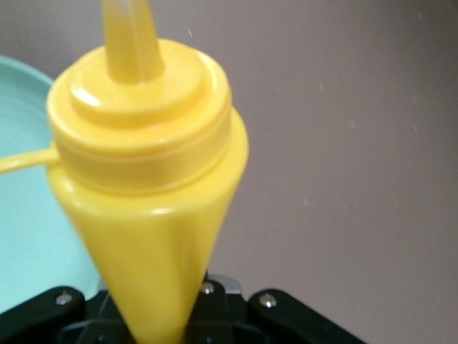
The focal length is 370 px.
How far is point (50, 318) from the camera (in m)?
0.102
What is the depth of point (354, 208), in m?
0.256
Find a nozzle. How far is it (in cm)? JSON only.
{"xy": [132, 46], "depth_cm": 8.2}
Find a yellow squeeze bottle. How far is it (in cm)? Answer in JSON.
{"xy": [151, 141], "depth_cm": 7.8}
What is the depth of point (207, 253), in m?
0.107
